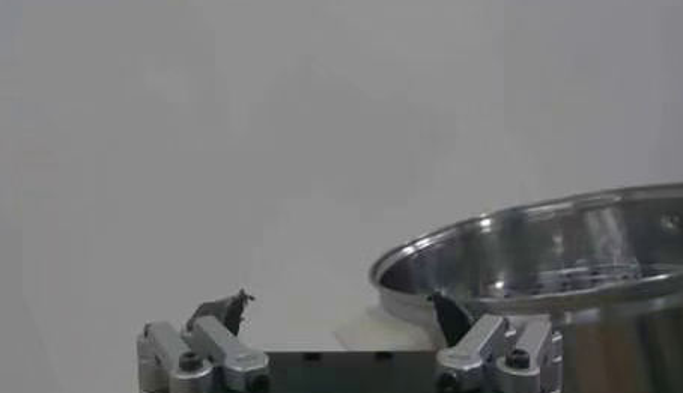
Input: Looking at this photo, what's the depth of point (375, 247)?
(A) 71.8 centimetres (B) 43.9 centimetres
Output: (A) 71.8 centimetres
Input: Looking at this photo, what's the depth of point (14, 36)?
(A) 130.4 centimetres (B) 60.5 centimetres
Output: (B) 60.5 centimetres
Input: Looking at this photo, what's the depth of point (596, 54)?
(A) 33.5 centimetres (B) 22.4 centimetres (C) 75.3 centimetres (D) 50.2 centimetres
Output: (C) 75.3 centimetres
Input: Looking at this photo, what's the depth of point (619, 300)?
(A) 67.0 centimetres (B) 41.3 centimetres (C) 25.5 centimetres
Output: (C) 25.5 centimetres
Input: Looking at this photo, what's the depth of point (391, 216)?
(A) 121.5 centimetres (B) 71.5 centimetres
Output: (B) 71.5 centimetres
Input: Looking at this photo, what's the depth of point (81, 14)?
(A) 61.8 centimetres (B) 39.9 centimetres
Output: (A) 61.8 centimetres
